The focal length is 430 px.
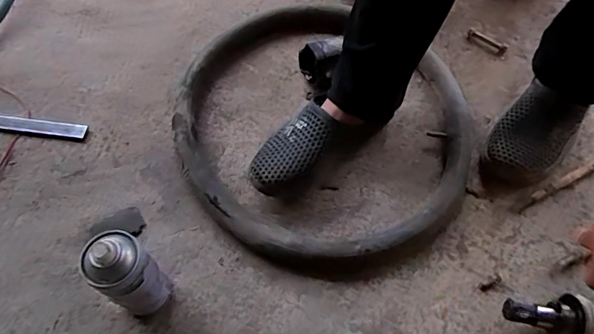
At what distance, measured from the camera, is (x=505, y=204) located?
2.121 feet

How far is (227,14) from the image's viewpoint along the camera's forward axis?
0.826 m

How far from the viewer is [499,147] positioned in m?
0.649

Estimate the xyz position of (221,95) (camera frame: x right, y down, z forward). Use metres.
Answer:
(-0.131, -0.124, 0.746)

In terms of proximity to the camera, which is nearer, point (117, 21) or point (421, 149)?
point (421, 149)

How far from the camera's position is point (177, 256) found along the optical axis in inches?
24.59

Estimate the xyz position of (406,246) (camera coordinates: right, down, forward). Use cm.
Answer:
(16.0, 11.6, 62.6)

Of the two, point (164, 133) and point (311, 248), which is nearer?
point (311, 248)

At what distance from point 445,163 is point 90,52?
0.651m

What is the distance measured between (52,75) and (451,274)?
2.433ft

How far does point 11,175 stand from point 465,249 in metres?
0.697

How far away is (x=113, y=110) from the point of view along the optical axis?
2.380ft

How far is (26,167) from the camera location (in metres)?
0.672

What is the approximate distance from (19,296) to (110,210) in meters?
0.162

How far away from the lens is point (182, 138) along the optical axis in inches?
26.45

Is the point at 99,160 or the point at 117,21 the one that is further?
the point at 117,21

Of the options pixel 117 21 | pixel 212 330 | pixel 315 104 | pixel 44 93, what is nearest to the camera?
pixel 212 330

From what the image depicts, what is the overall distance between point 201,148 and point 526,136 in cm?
50.1

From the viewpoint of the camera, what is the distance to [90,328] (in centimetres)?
57.7

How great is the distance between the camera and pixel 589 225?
2.095 feet

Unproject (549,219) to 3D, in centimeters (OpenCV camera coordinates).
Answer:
(37.6, 7.7, 63.7)

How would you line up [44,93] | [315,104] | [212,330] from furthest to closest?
[44,93]
[315,104]
[212,330]

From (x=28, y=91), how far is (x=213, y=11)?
0.358 metres
